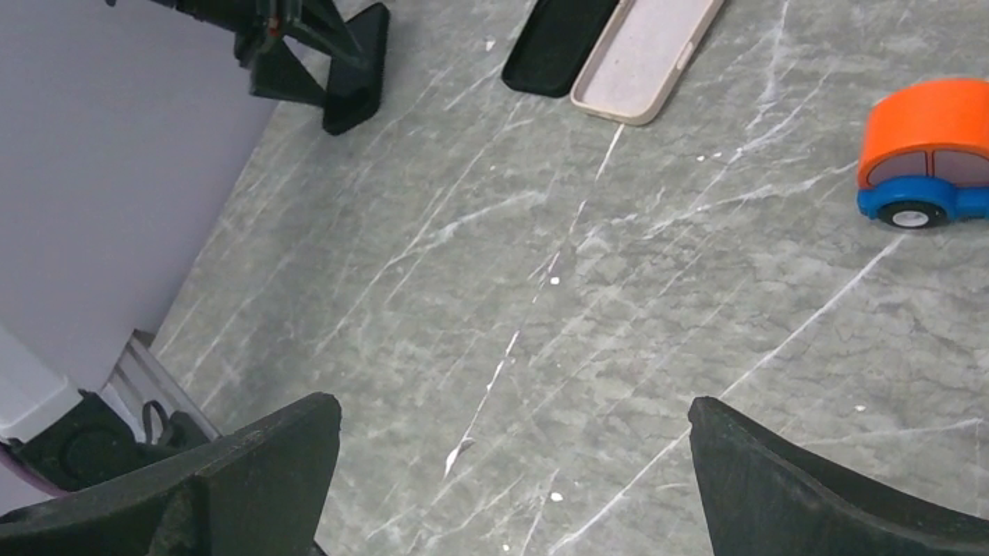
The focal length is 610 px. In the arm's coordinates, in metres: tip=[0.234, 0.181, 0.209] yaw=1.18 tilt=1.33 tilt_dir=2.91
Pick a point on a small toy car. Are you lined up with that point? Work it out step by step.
Small toy car: pixel (981, 152)
Going straight down, the gripper lands at: (742, 501)
Gap right in the picture ≈ 0.130 m
Gap up in the picture ≈ 0.126 m
Picture right, in the arm's axes = (cos(yaw), sin(yaw)) = (cos(1.18), sin(1.18)) = (0.381, 0.925)
Picture up, in the arm's axes = (-sin(yaw), cos(yaw)) = (-0.925, 0.381)
Move = gap right × picture right + gap up × picture up = 0.130 × (0.381, 0.925) + 0.126 × (-0.925, 0.381) = (-0.067, 0.168) m
New position = tip + move = (0.234, 0.181) + (-0.067, 0.168) = (0.167, 0.349) m
Length of the move = √((-0.067)² + 0.168²) = 0.181 m
Lined up (within 0.02 m)? 0.181 ≥ 0.02, so no
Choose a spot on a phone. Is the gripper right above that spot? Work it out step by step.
Phone: pixel (555, 56)
Going straight down, the gripper lands at: (742, 501)
Gap right in the picture ≈ -0.097 m
Gap up in the picture ≈ 0.347 m
Picture right, in the arm's axes = (cos(yaw), sin(yaw)) = (cos(1.18), sin(1.18)) = (0.381, 0.925)
Picture up, in the arm's axes = (-sin(yaw), cos(yaw)) = (-0.925, 0.381)
Move = gap right × picture right + gap up × picture up = -0.097 × (0.381, 0.925) + 0.347 × (-0.925, 0.381) = (-0.358, 0.042) m
New position = tip + move = (0.234, 0.181) + (-0.358, 0.042) = (-0.124, 0.223) m
Length of the move = √((-0.358)² + 0.042²) = 0.360 m
Lined up (within 0.02 m)? 0.360 ≥ 0.02, so no
